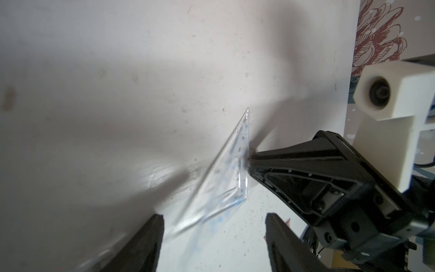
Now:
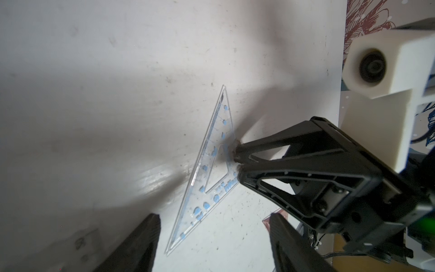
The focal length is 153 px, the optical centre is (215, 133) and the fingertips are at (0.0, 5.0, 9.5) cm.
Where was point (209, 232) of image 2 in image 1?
[213, 250]
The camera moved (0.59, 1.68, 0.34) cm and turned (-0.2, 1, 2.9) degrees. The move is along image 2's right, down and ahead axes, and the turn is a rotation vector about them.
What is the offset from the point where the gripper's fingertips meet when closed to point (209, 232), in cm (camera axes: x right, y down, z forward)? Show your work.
Match in image 1: (213, 250)
Lens distortion: small
Corrected for the turn = (213, 250) rotated by (0.2, -1, -2.9) degrees = (216, 249)
Shift in y = 249 − 232 = 17 px
Pixels from centre = 249 − 133 = 116 px
Depth = (focal length × move down − pixels from centre × move ahead) / shift = (153 × 1.68 − 116 × 0.34) / 17 = (257.04 − 39.44) / 17 = 217.6 / 17 = 12.8 cm
Right of the camera ≈ -0.4 cm
Down from the camera ≈ 7.8 cm
Offset = (right, down, depth) − fingertips = (-0.4, 7.8, 12.8) − (0.0, 5.0, 9.5) = (-0.4, 2.8, 3.3) cm
Is that point where the fingertips would close? no
